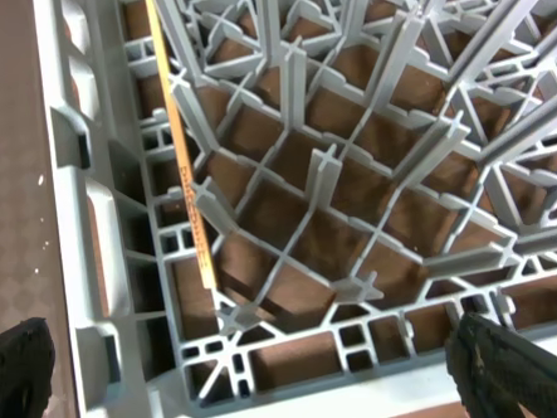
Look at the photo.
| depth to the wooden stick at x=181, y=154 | 24.4 cm |
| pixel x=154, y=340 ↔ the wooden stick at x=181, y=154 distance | 10.9 cm |
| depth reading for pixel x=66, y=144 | 17.3 cm |
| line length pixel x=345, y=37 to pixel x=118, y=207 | 17.6 cm |
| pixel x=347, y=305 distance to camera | 24.0 cm |
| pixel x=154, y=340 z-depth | 22.6 cm |
